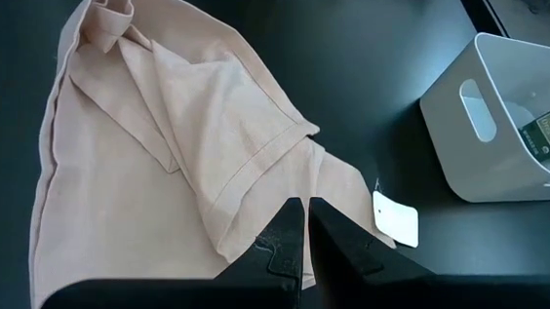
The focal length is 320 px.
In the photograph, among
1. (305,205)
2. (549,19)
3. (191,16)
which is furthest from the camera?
(549,19)

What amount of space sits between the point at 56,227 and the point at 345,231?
17.4cm

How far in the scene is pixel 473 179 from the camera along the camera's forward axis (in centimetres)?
26.8

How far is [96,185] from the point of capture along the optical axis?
19.6 centimetres

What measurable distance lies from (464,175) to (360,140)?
0.096 metres

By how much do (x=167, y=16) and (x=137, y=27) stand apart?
2.4 cm

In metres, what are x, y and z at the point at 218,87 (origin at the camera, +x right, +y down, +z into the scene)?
(-0.039, -0.046, 0.220)

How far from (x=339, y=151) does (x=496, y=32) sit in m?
0.340

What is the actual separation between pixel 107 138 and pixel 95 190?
0.116ft

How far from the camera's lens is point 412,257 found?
248mm

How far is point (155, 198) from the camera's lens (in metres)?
0.202

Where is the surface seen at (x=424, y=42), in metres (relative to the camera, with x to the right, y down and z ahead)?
(0.186, -0.139, 0.390)

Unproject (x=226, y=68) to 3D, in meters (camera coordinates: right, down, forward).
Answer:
(-0.035, -0.063, 0.234)

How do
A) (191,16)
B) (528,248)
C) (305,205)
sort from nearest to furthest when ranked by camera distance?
1. (305,205)
2. (191,16)
3. (528,248)

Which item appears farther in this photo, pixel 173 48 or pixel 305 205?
pixel 173 48

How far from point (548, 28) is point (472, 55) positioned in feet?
10.432

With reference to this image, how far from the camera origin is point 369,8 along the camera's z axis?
0.386m

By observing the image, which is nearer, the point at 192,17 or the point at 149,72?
the point at 149,72

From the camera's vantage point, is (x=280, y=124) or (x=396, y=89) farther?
(x=396, y=89)

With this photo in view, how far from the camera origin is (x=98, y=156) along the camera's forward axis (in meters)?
0.204

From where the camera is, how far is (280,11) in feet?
1.091

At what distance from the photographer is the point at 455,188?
11.24 inches

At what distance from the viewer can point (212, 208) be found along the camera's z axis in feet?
0.591
